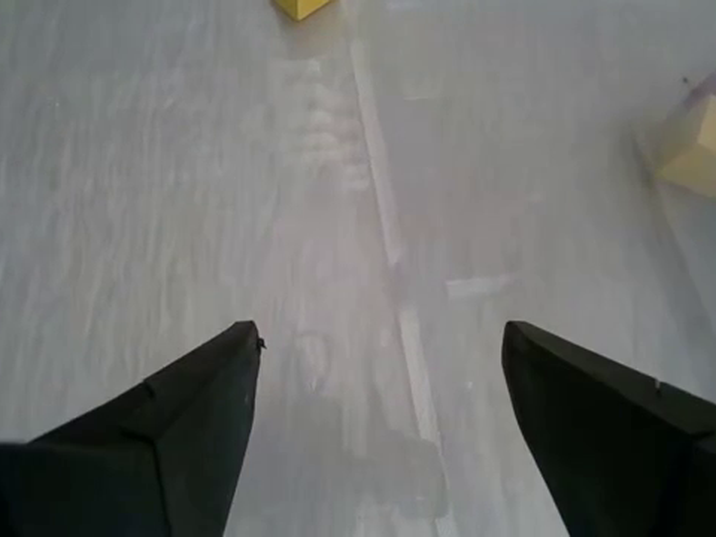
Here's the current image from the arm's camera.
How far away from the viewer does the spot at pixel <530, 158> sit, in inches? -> 10.0
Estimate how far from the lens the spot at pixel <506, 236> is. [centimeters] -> 23.7
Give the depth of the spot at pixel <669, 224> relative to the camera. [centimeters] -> 24.9
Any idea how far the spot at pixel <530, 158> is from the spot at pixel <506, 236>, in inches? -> 1.8
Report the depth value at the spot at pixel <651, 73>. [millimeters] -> 279
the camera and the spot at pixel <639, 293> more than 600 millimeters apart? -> No.
